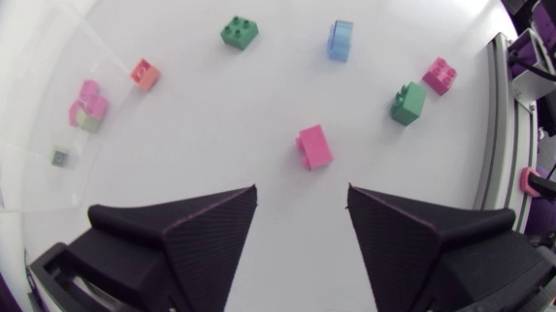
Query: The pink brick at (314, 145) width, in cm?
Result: 2.3 centimeters
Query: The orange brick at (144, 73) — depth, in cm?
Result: 21.4 centimeters
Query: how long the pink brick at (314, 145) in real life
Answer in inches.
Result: 1.3 inches
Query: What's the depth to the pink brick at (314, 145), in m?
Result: 0.176 meters
